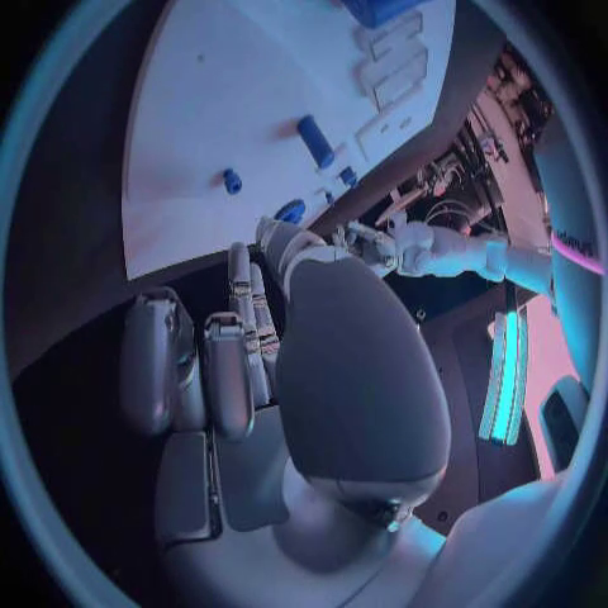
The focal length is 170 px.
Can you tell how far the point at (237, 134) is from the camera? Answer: about 100 millimeters
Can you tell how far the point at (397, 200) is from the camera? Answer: about 1413 millimeters
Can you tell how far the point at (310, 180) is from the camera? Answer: about 227 millimeters
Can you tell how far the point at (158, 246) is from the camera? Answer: about 140 millimeters
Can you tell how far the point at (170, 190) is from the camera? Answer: about 101 millimeters
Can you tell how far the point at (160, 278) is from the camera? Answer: about 191 millimeters
